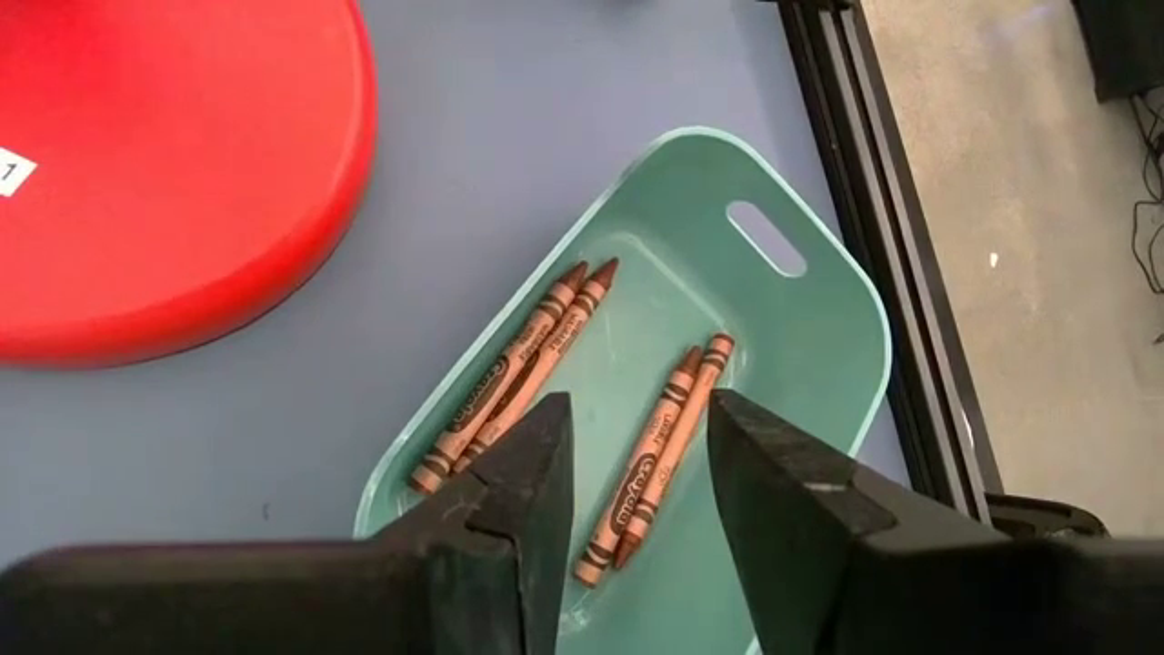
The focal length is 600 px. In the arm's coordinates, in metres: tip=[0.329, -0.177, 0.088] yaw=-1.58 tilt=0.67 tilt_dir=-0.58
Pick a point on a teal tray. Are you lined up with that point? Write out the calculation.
Teal tray: at (828, 337)
Spot straight below the gripper: (507, 431)
Offset right in the image: about 0.099 m
Offset up in the image: about 0.031 m
Image right, in the arm's axes = (cos(yaw), sin(yaw)) = (cos(-1.58), sin(-1.58)) = (-0.009, -1.000)
Image up, in the arm's axes = (-sin(yaw), cos(yaw)) = (1.000, -0.009)
Move = offset right * image right + offset up * image up = 0.099 * (-0.009, -1.000) + 0.031 * (1.000, -0.009) = (0.030, -0.099) m
Target = tip + move = (0.329, -0.177) + (0.030, -0.099) = (0.359, -0.276) m
Length of the move = sqrt(0.030^2 + (-0.099)^2) = 0.103 m
Lined up (within 0.02 m)? 0.103 >= 0.02, so no
